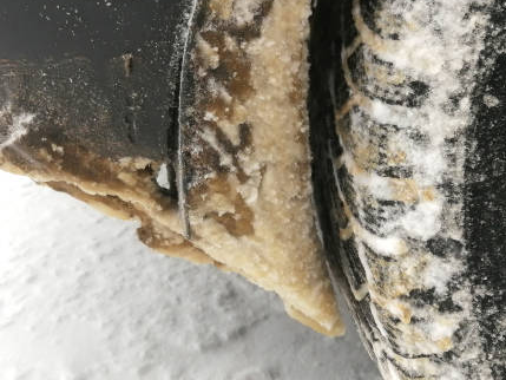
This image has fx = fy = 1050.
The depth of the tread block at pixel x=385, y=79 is forty-nine centimetres.
